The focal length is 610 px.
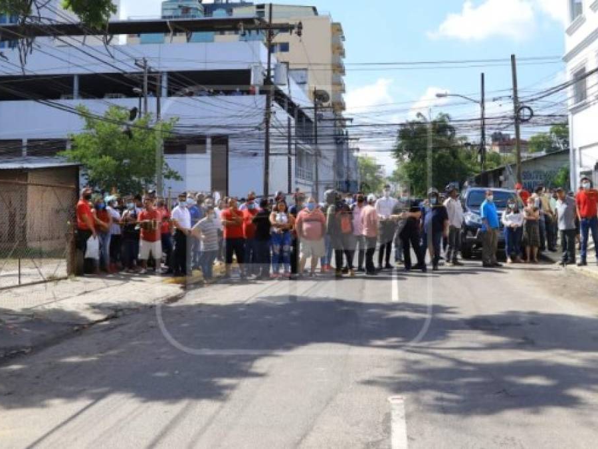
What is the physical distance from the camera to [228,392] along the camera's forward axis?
16.5 feet

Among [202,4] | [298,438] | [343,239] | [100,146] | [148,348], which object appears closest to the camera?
[298,438]

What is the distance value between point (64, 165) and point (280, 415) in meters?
21.0

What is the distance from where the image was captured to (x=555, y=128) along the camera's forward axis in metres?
79.7

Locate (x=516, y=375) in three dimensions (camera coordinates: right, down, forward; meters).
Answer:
(1.91, 1.32, 5.34)

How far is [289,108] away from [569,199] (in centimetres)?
4121

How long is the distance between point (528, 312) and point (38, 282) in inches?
362

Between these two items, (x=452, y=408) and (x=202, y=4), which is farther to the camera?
(x=202, y=4)

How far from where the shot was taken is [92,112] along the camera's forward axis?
134ft

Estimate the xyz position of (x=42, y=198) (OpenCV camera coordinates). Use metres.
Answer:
(-9.70, -0.98, 22.84)

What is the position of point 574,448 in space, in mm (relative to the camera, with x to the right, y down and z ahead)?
(1710, 1390, 3782)

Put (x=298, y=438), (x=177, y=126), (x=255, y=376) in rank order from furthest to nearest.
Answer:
(x=177, y=126) → (x=255, y=376) → (x=298, y=438)

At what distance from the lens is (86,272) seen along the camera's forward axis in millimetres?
13521

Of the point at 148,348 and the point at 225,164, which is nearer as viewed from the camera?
the point at 148,348

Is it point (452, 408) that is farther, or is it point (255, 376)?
point (255, 376)

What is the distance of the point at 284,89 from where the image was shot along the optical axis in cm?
5058

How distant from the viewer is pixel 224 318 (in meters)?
8.44

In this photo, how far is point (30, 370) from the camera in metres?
6.10

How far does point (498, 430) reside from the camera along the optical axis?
161 inches

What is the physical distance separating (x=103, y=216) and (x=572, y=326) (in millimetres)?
9787

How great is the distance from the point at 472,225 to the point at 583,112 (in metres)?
10.4

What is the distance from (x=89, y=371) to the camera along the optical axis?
589cm

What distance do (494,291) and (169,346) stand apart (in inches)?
239
